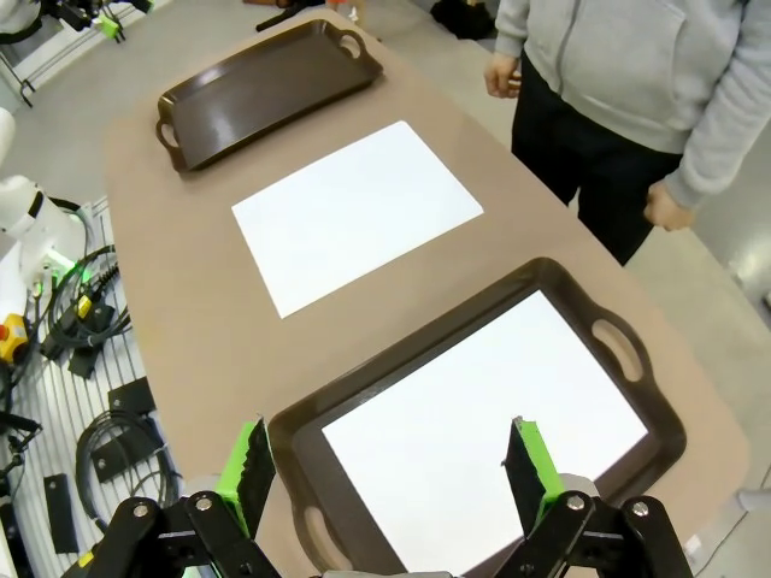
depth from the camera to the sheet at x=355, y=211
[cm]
58.1 centimetres or so.

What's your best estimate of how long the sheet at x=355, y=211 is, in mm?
around 295 millimetres

